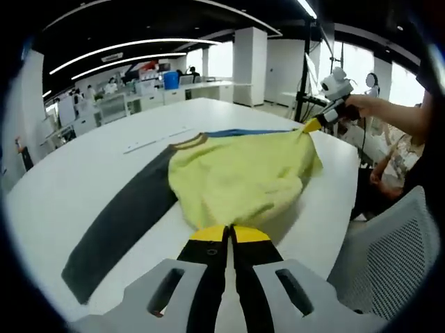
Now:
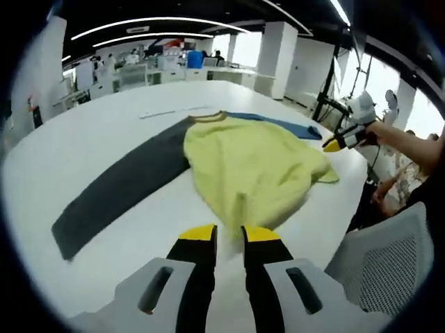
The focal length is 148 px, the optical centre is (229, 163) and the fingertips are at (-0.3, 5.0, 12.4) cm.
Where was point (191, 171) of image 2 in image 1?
[179, 204]
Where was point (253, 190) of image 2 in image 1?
[242, 211]
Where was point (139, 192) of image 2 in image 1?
[134, 232]
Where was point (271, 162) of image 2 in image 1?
[257, 177]
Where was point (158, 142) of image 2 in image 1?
[143, 178]
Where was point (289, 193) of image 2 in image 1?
[281, 204]
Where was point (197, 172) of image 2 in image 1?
[185, 204]
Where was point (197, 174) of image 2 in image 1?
[185, 206]
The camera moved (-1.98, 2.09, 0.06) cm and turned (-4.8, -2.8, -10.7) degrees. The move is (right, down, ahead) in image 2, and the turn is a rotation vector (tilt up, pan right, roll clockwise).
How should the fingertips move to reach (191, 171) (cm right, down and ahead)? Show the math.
Match in image 1: (179, 204)
Lens distortion: too large to triangulate
Depth by eye ≈ 25.8 cm
Right of the camera = (x − centre x) × depth / focal length = (191 − 229) × 25.8 / 148 = -6.6 cm
Down from the camera = (y − centre y) × depth / focal length = (171 − 163) × 25.8 / 148 = 1.4 cm
Offset = (right, down, depth) − fingertips = (-6.6, 1.4, 25.8) − (-0.3, 5.0, 12.4) = (-6.3, -3.6, 13.4) cm
Would closing now pinch that exact spot? no
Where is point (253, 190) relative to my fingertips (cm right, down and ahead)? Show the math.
Match in image 1: (242, 211)
Lens distortion: small
With the camera's turn undone = (242, 211) rotated by (4.8, 2.8, 10.7) degrees = (241, 200)
Parallax in x = 241 − 253 = -12 px
Pixels from centre = 241 − 229 = 12 px
Depth = (focal length × move right − pixels from centre × move ahead) / parallax = (148 × (-1.98) − 12 × 0.06) / (-12) = (-293.04 − 0.72) / (-12) = -293.76 / (-12) = 24.5 cm
Right of the camera ≈ 4.1 cm
Down from the camera ≈ 4.6 cm
Offset = (right, down, depth) − fingertips = (4.1, 4.6, 24.5) − (-0.3, 5.0, 12.4) = (4.4, -0.4, 12.1) cm
Would closing now pinch that exact spot? no
